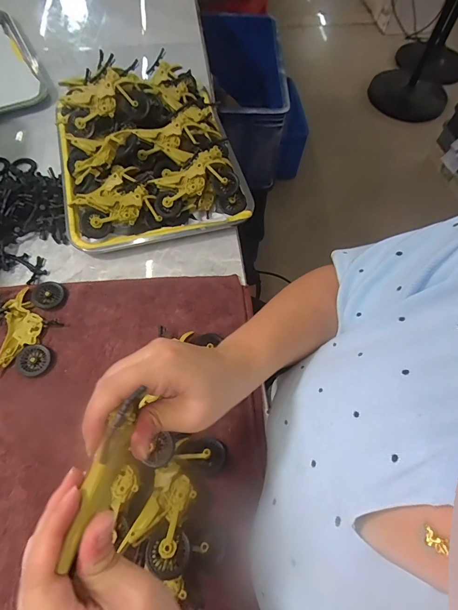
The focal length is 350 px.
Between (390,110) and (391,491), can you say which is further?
(390,110)

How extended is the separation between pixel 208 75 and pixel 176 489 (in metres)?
0.77

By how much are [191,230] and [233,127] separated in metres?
0.47

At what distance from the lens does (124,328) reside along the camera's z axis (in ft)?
1.41

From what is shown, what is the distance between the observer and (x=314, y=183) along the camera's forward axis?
5.675 ft

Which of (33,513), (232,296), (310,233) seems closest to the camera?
(33,513)

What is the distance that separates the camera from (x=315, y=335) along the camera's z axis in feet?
1.09

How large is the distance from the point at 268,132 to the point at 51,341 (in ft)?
2.27

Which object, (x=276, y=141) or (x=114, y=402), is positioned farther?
(x=276, y=141)

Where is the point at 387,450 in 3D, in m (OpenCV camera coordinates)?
(0.099, 0.091, 0.223)

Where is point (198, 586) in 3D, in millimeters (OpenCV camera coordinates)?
(-27, 249, 313)

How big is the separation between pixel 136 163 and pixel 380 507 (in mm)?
511

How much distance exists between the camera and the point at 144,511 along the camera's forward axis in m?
0.32

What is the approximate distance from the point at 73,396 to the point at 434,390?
344mm

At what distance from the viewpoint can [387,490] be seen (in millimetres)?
213

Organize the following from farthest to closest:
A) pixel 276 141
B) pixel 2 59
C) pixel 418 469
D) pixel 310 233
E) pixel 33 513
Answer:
pixel 310 233 → pixel 276 141 → pixel 2 59 → pixel 33 513 → pixel 418 469

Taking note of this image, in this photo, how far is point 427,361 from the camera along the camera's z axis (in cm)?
22.4

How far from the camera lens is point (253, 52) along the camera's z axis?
1.03m

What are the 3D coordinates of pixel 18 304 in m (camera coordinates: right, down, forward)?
(-0.255, -0.001, 0.430)

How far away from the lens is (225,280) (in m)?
0.47

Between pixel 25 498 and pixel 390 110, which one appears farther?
pixel 390 110

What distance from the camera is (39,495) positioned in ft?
1.12

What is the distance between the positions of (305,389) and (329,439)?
5.3 cm
